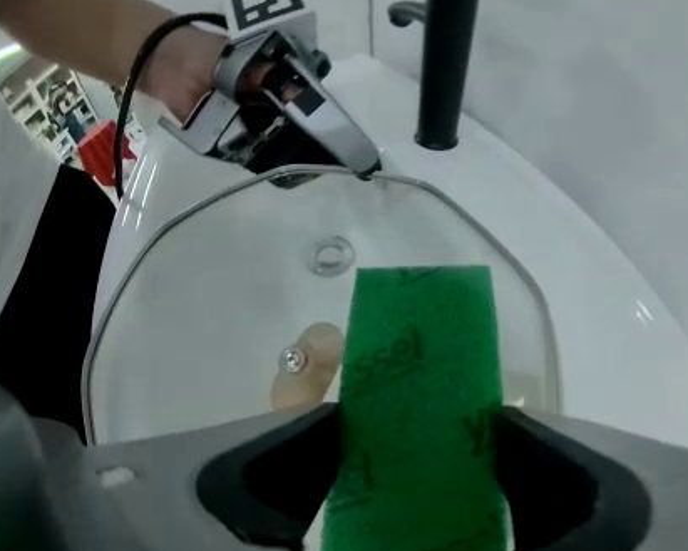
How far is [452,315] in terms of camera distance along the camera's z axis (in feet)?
0.333

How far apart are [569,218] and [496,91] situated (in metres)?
0.163

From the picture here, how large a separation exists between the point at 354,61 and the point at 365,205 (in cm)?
31.5

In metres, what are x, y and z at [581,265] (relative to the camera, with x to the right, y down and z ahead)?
(0.166, -0.008, 0.128)

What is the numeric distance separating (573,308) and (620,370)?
0.053 meters

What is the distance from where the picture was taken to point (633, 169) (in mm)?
94

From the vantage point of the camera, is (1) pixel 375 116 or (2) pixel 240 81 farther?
(1) pixel 375 116

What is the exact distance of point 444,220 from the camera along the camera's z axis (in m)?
0.188

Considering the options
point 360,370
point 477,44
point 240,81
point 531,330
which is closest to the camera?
point 360,370

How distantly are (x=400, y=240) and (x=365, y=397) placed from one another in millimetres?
187

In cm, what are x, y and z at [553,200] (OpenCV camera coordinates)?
(16.5, -6.4, 15.4)

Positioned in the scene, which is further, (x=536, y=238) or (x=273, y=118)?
(x=273, y=118)

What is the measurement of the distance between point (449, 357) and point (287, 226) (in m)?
0.313

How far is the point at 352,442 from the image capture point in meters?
0.098

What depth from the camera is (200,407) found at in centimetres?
26.8

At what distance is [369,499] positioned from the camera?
84mm

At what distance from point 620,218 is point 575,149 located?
0.231 feet

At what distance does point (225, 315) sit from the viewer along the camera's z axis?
1.041 ft

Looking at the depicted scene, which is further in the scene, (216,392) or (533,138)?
(216,392)

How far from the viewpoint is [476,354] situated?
0.093 metres

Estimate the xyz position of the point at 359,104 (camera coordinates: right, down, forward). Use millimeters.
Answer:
(9, -223, 300)

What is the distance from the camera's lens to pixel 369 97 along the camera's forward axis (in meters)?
0.303

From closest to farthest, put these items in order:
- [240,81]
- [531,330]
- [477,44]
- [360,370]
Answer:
1. [360,370]
2. [531,330]
3. [240,81]
4. [477,44]
